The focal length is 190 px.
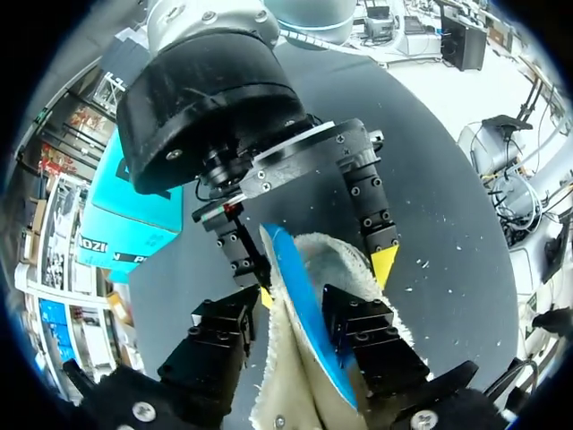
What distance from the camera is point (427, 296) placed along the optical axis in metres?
0.118

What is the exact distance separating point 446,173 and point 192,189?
33.9 cm

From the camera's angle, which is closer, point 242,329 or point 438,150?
point 242,329

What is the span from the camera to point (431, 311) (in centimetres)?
11.3

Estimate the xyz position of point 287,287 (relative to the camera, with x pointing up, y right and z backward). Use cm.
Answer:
(-3.7, -0.2, -10.0)

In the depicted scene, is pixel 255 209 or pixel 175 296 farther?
pixel 175 296

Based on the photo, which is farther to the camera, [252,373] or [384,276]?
[252,373]

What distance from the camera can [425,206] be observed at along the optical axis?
13.8cm

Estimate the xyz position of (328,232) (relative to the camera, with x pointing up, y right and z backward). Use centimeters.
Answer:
(-1.1, 3.3, -16.9)

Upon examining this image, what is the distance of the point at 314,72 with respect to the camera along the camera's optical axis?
9.53 inches

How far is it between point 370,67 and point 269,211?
270 mm

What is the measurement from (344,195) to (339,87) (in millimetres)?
170

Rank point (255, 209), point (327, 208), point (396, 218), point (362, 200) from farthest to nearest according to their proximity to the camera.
1. point (255, 209)
2. point (327, 208)
3. point (396, 218)
4. point (362, 200)

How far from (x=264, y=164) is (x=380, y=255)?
8.4 centimetres

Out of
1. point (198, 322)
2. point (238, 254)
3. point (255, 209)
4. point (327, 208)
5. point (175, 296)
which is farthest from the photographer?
point (175, 296)

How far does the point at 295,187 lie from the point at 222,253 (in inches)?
4.51

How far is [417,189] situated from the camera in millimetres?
144

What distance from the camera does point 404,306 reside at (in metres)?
0.125

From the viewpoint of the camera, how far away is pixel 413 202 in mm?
144

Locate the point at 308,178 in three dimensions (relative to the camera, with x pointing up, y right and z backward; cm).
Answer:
(4.2, 1.7, -19.1)

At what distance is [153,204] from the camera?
21.5 centimetres

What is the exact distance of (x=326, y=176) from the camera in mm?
183

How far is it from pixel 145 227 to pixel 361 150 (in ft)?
0.879
